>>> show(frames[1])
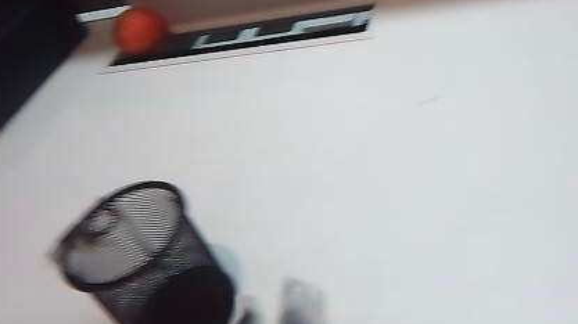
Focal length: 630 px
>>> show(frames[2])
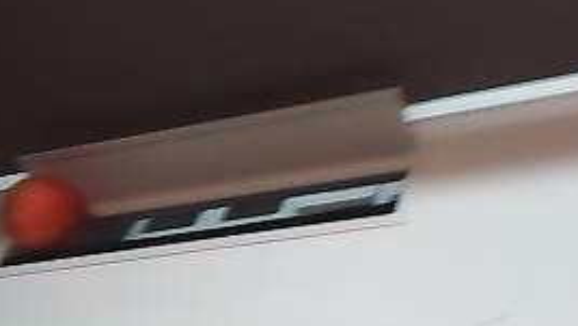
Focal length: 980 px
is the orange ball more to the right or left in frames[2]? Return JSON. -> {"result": "left"}
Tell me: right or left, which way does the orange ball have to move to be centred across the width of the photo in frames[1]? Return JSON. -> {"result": "right"}
